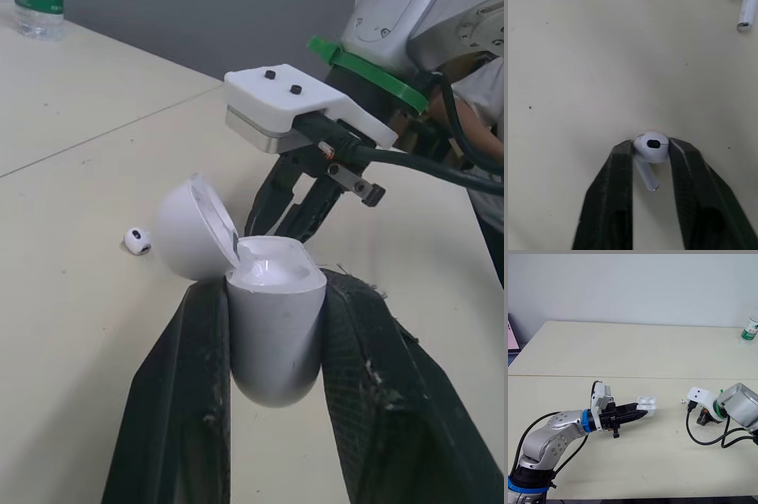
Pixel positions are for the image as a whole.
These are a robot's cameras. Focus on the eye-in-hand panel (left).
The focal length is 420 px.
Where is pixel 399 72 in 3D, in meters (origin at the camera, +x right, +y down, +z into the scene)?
(0.082, -0.100, 0.234)

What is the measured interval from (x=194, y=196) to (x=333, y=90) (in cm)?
15.2

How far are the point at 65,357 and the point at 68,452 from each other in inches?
1.81

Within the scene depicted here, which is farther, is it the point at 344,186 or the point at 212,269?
the point at 344,186

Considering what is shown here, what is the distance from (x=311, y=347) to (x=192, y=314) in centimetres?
2.5

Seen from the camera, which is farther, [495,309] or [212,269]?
[495,309]

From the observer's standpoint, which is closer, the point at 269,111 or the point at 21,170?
the point at 269,111

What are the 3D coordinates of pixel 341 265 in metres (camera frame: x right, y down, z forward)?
(0.070, 0.010, 0.329)

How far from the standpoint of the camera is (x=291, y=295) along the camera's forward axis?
0.079m

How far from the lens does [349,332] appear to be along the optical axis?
7.0cm

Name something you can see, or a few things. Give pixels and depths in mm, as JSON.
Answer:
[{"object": "case", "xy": [264, 316], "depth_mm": 80}]

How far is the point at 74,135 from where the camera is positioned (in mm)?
371

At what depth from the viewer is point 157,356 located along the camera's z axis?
69 mm

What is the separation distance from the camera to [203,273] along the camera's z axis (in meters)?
0.088

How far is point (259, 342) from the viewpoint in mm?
82

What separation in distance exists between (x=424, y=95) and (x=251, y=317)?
21.2 cm

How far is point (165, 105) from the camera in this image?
1.663ft

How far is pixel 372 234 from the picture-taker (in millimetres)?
388
